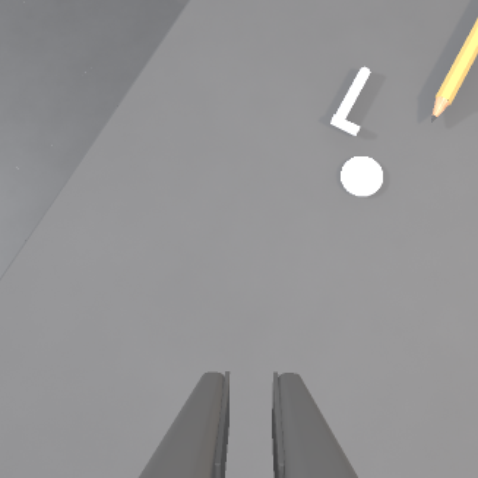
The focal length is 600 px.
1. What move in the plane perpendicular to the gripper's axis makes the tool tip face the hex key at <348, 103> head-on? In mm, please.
Adjust 52 millimeters right and 51 millimeters up.
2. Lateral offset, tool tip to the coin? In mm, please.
58 millimeters right to line up with the coin.
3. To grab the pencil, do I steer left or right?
Right, that's it.
